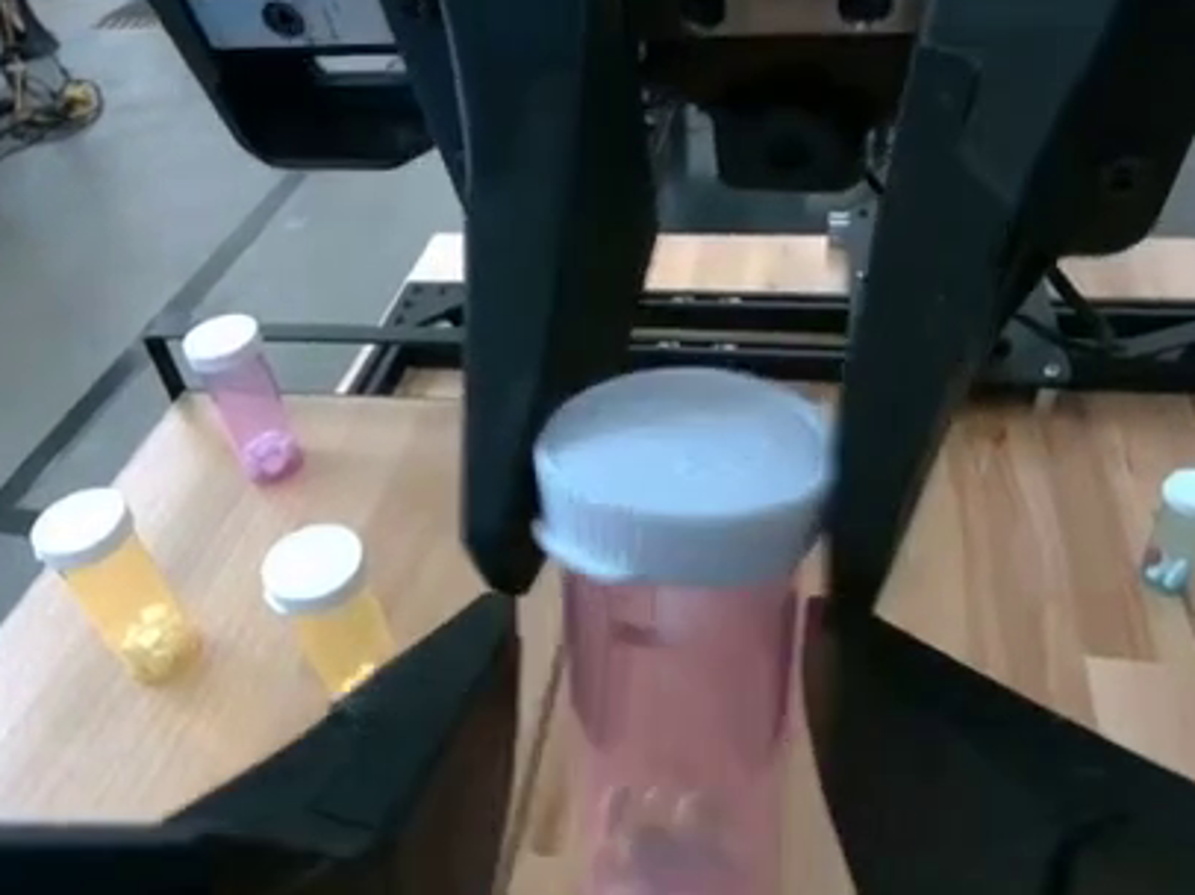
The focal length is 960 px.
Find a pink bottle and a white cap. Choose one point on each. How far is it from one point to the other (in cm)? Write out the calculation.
Pink bottle: pixel (222, 348), depth ≈ 33.1 cm
White cap: pixel (681, 454), depth ≈ 9.9 cm
Difference in the image plane ≈ 14.4 cm
Depth difference = 33.1 - 9.9 = 23.2 cm
Distance = √(difference in the image plane² + depth difference²) = √(14.4² + 23.2²) = 27.3 cm
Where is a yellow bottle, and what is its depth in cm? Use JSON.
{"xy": [86, 543], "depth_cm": 26.4}
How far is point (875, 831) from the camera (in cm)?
8.6
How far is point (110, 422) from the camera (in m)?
2.057
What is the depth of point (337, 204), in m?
2.706
